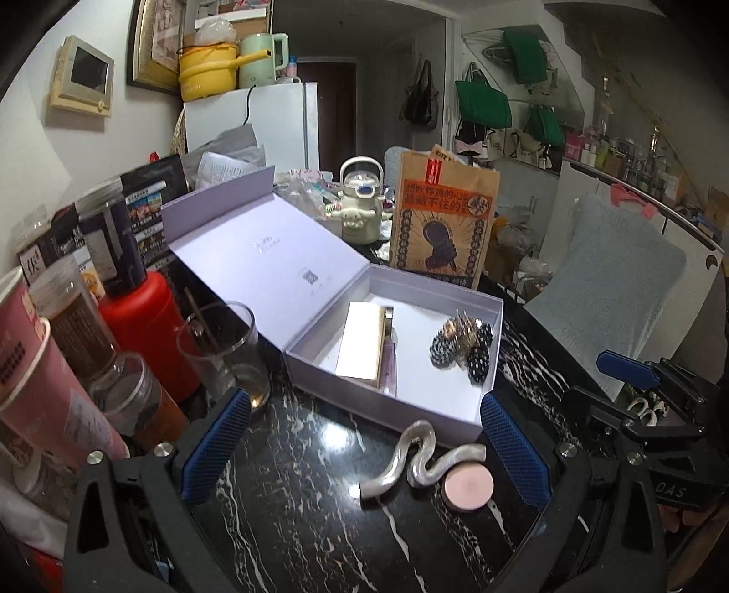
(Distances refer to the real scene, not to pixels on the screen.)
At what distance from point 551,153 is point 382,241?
2.44 m

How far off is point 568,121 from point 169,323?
2870 mm

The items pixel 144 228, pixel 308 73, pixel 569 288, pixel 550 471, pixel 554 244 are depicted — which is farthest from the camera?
pixel 308 73

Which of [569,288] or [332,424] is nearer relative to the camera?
[332,424]

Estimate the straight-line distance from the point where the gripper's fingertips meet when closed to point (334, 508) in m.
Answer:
0.18

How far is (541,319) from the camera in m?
0.81

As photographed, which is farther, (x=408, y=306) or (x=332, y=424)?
(x=408, y=306)

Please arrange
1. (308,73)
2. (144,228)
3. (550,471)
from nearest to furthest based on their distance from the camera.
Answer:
(550,471) → (144,228) → (308,73)

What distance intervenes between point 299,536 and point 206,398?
205 millimetres

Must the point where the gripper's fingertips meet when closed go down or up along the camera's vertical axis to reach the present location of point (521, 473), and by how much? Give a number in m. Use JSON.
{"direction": "down", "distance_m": 0.019}

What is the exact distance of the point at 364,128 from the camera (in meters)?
3.13

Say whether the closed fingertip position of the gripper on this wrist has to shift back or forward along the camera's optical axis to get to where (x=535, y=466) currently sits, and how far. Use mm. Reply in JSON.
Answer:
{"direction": "back", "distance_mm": 69}

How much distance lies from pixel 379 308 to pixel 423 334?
10.1 centimetres

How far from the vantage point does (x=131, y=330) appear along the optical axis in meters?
0.21

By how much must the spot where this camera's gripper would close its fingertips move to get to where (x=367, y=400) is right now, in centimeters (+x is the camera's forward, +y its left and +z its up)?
(14.6, -0.4, -6.0)

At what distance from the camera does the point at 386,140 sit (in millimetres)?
2695

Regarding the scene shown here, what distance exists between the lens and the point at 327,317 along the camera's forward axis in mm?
364

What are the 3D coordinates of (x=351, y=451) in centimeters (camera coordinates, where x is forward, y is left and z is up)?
(26.5, 1.2, -14.8)

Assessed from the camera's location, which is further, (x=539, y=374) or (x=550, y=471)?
(x=539, y=374)

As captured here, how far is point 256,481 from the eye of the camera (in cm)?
22.9

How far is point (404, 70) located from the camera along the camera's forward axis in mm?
1963

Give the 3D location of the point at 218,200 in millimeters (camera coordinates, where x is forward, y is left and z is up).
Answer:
(351, 213, 159)

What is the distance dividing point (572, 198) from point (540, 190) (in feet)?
2.08

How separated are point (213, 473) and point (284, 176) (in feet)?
3.15

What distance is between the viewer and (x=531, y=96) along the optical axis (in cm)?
155.4

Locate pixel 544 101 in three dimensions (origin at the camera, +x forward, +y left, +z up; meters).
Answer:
(1.522, -1.561, 1.792)

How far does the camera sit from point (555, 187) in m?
1.65
